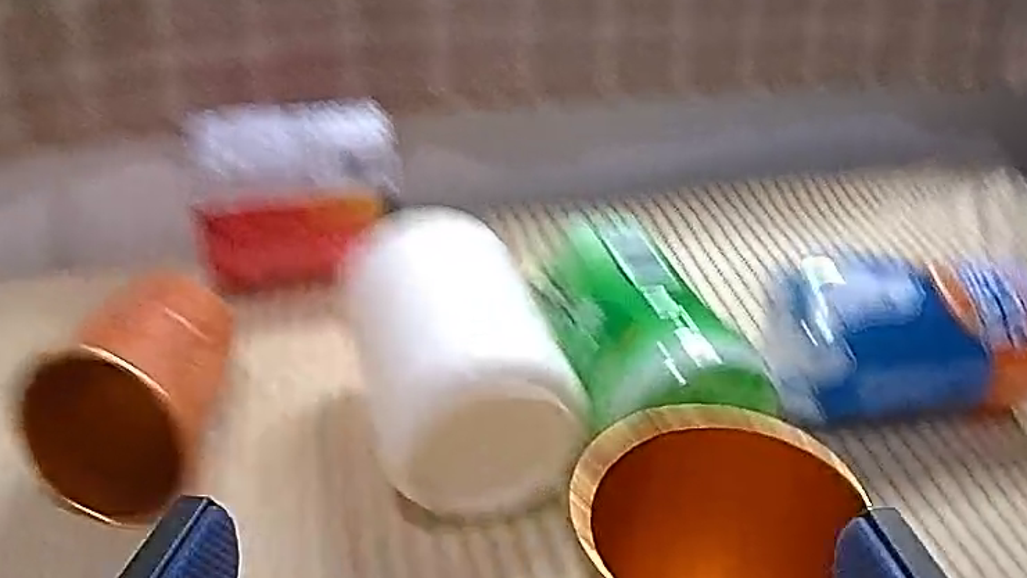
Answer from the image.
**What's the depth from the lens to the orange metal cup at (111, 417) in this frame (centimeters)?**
30.1

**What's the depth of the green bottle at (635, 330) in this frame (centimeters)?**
29.6

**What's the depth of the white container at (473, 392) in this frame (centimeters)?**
26.0

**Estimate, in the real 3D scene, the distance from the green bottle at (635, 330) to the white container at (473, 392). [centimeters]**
6.7

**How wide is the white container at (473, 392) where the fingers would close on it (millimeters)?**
64

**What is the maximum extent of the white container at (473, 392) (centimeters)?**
11.7

